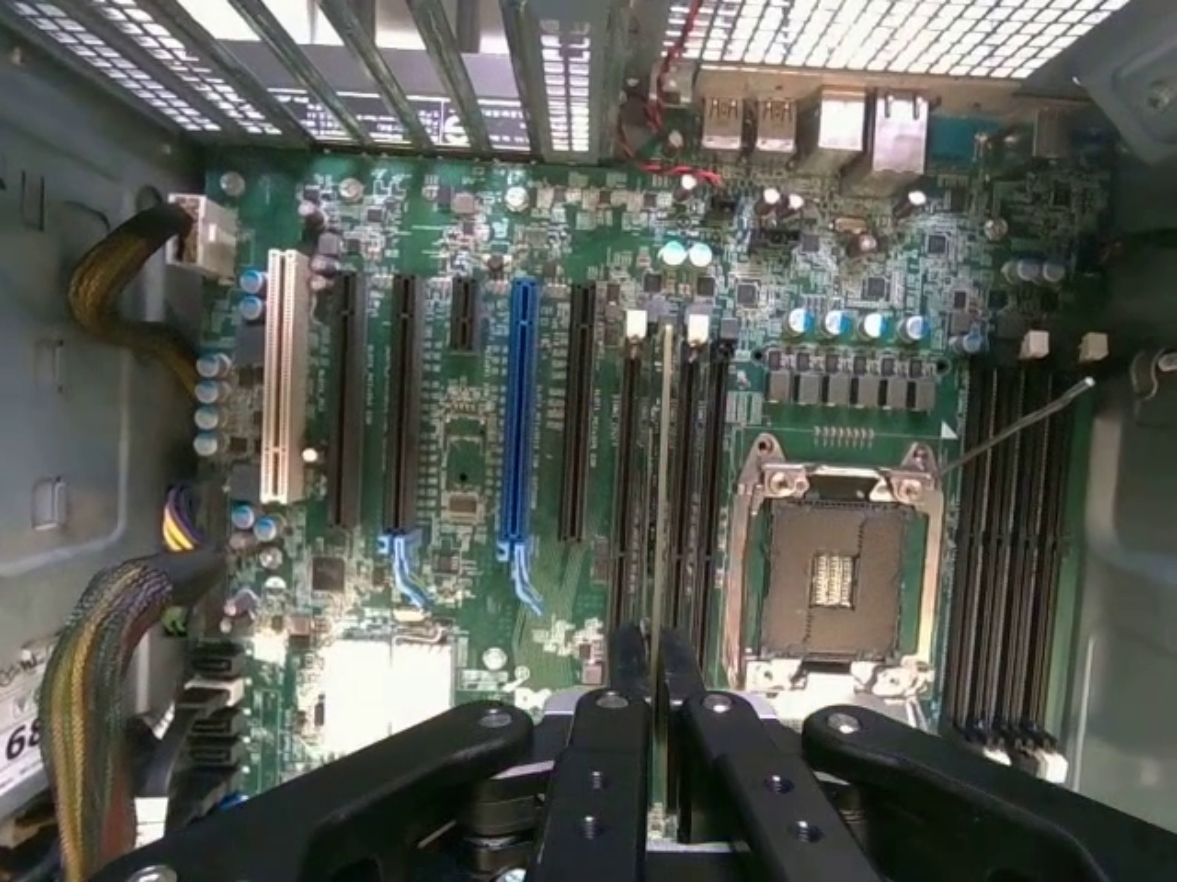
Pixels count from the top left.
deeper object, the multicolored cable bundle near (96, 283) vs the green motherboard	The green motherboard.
